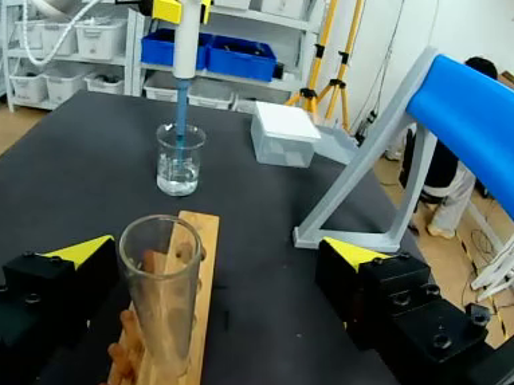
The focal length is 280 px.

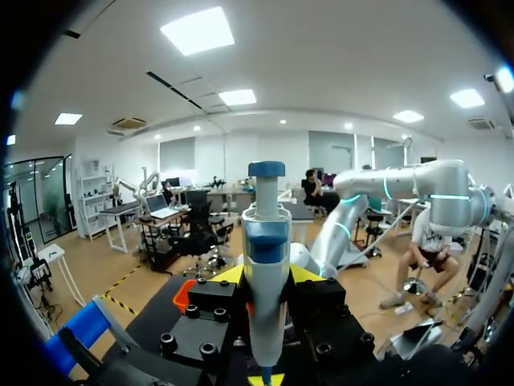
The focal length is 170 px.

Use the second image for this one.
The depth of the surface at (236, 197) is 397 cm.
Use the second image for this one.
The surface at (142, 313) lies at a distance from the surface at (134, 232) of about 384 cm.
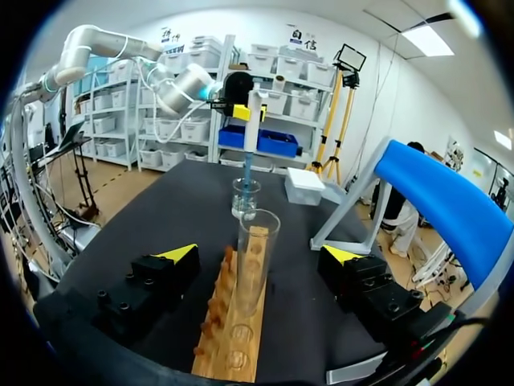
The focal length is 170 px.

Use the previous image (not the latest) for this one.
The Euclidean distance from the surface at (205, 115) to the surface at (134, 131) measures 228 cm.
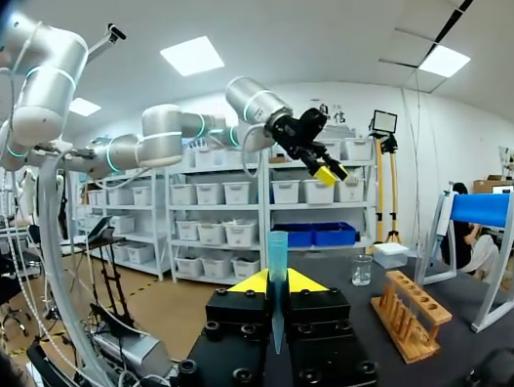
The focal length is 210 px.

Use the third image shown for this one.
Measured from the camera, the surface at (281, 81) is 131 cm away.
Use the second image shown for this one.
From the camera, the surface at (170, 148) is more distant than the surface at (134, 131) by 187 cm.
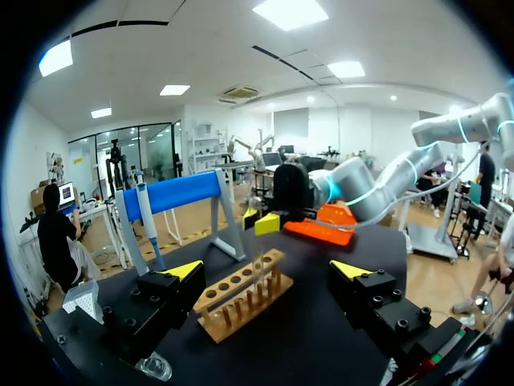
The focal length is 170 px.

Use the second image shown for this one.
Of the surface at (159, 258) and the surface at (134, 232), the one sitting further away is the surface at (134, 232).
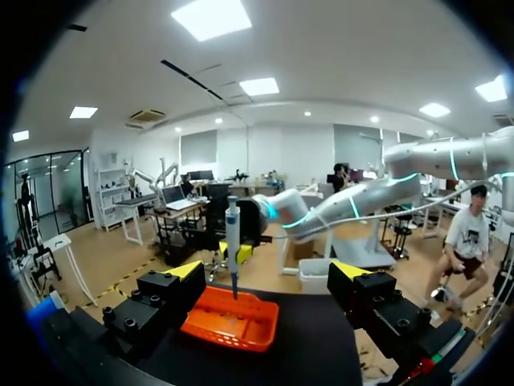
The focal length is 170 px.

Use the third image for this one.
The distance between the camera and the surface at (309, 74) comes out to 139 cm.
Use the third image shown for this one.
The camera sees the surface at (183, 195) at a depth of 44 cm.
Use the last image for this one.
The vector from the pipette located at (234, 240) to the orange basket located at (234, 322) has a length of 31 cm.
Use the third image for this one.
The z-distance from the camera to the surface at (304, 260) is 31 cm.
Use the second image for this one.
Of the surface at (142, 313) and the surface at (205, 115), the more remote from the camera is the surface at (205, 115).
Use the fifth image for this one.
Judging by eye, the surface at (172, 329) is 24 cm from the camera.
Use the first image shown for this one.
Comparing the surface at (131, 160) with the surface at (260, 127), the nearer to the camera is the surface at (131, 160).
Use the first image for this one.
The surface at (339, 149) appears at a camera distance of 51 cm.
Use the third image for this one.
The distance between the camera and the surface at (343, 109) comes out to 194 cm.
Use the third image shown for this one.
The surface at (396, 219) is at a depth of 115 cm.
